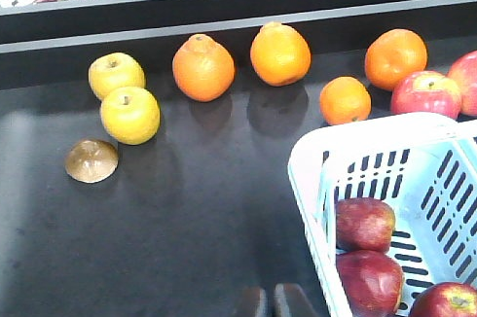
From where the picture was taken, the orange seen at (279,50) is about 0.722 metres away.
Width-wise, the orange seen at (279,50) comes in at 0.095 metres.
